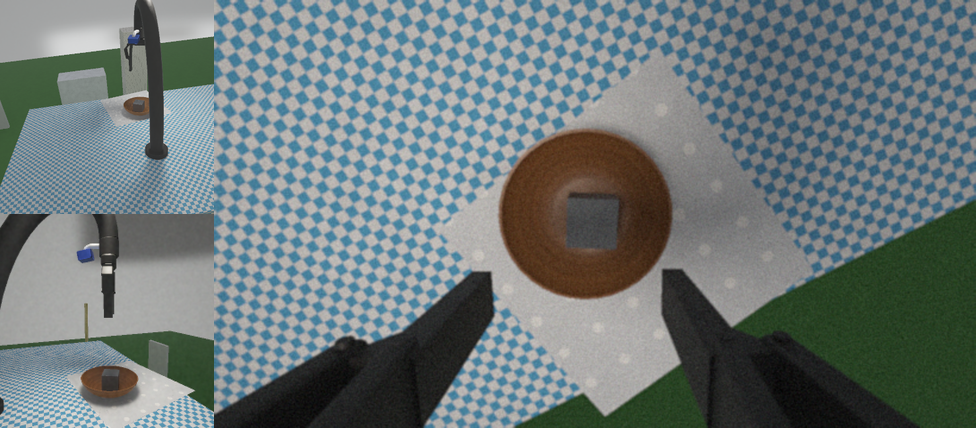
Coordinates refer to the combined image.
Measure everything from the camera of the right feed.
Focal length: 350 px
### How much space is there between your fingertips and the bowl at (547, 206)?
223 mm

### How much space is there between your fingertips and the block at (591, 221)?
172 mm

